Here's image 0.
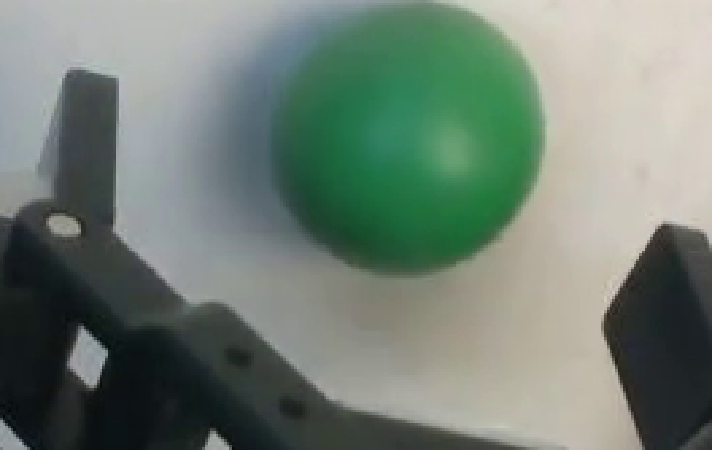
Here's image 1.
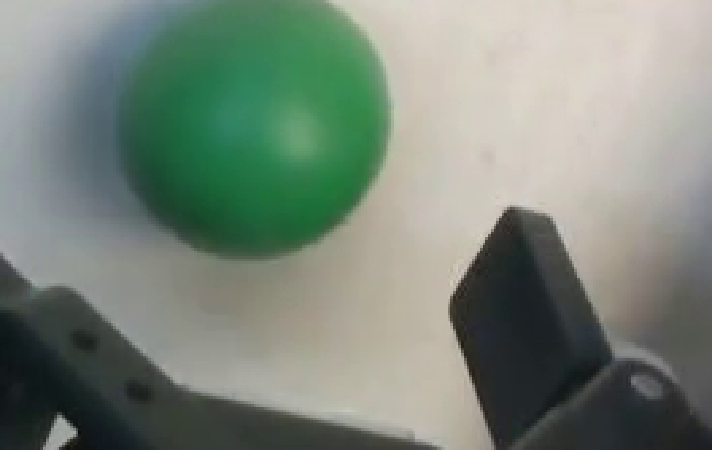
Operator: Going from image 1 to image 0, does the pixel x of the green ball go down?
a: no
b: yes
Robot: a
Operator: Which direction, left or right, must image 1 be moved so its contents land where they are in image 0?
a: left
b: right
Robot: b
